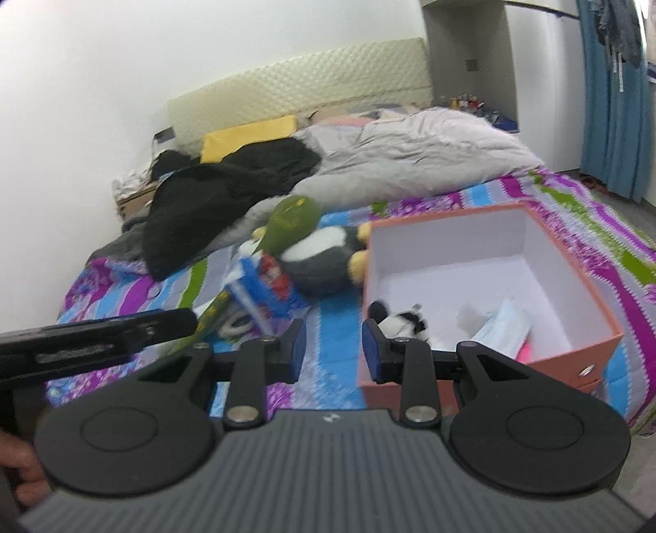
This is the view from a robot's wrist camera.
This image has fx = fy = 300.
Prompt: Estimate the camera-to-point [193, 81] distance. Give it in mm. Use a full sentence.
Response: From the viewpoint of this photo, point [193, 81] is 1741 mm away.

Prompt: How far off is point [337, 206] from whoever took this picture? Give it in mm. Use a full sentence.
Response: Looking through the camera, point [337, 206] is about 788 mm away.

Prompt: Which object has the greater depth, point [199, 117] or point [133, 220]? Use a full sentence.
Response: In terms of distance to the camera, between point [199, 117] and point [133, 220] the larger belongs to point [199, 117].

